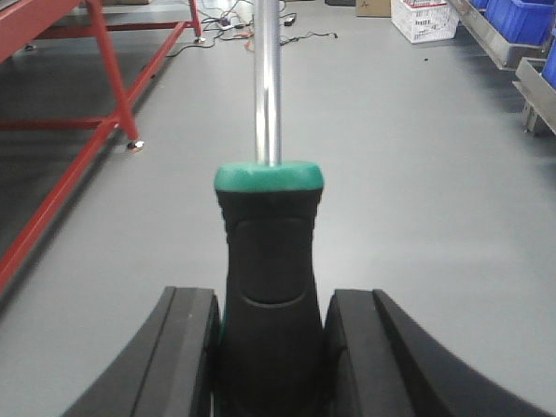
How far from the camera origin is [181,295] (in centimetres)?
10.8

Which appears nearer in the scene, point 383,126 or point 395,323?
point 395,323

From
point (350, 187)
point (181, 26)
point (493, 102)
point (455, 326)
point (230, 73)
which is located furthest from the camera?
point (181, 26)

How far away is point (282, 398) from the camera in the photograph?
0.332 feet

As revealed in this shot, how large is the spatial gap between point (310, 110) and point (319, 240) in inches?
37.84

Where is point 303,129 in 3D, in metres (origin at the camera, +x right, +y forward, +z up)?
(0.123, 2.216, 0.383)

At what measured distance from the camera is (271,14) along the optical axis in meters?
0.094

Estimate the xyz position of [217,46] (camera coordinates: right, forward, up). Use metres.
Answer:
(-0.415, 3.168, 1.121)

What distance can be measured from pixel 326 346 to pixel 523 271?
1.554 meters

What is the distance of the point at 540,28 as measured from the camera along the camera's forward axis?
6.181ft

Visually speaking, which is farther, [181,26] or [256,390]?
[181,26]

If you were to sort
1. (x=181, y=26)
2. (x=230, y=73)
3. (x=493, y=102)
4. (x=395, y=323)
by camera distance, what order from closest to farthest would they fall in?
(x=395, y=323)
(x=493, y=102)
(x=230, y=73)
(x=181, y=26)

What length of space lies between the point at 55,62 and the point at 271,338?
3555mm

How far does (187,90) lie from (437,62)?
1.463 m

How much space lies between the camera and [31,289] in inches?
60.68

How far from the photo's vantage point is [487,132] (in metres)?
2.078

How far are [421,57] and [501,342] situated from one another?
6.514 feet

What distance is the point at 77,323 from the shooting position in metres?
1.421

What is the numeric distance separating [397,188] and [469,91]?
3.074ft

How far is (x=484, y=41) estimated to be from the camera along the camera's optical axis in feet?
6.856

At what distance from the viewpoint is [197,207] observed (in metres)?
1.806

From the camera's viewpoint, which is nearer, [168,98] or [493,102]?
[493,102]

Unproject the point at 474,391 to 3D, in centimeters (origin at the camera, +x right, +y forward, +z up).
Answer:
(3.1, 7.5, -2.9)
